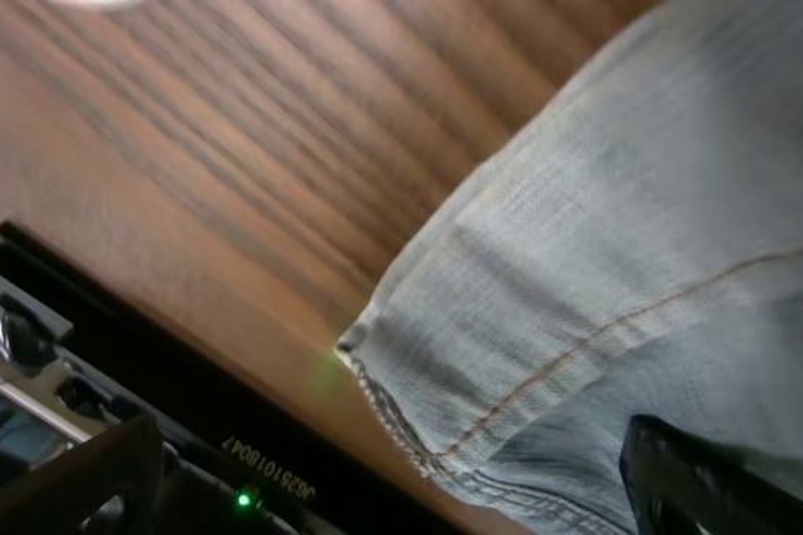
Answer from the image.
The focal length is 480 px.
is the denim at <629, 280> more right than the gripper fingers Yes.
How far up or down in the gripper frame must the TCP shift to be aligned with the denim at <629, 280>? I need it in mm. Up: 41 mm.
